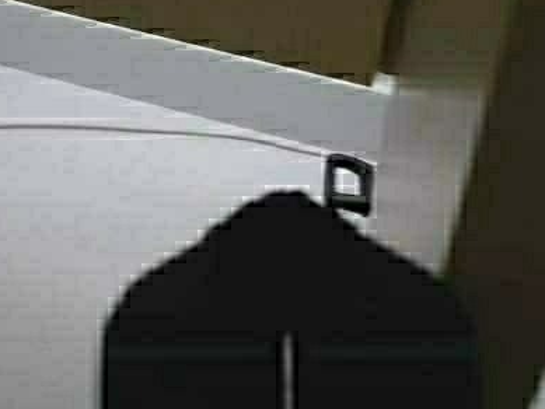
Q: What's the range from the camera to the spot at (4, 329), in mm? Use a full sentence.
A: In this image, the depth of the spot at (4, 329) is roughly 804 millimeters.
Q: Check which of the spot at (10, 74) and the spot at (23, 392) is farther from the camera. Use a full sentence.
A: Between the spot at (10, 74) and the spot at (23, 392), the object deeper in the scene is the spot at (10, 74).
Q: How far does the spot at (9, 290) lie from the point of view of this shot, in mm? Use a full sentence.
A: From the viewpoint of this photo, the spot at (9, 290) is 837 millimeters away.
